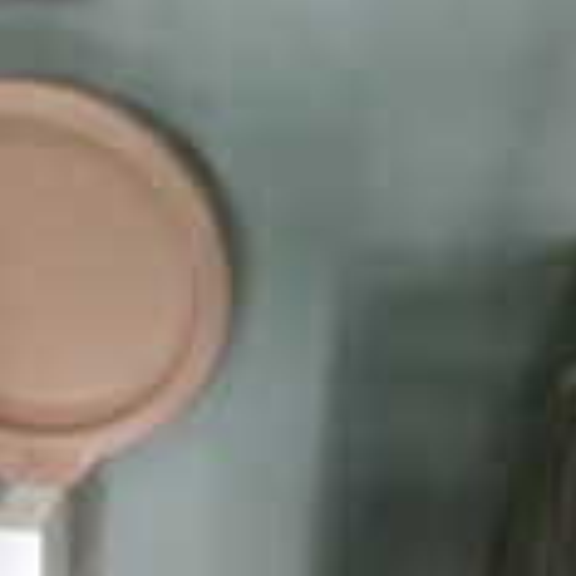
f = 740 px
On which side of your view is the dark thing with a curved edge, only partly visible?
It is on the right side.

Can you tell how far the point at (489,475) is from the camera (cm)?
29 centimetres.

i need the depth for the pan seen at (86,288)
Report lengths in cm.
26 centimetres.

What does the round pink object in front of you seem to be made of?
It looks like smooth plastic, though it could be coated metal.

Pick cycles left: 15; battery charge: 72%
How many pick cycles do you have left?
15 pick cycles

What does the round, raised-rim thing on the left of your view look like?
A pink pan, possibly a toy

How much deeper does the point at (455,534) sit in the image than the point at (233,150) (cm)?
5 centimetres.

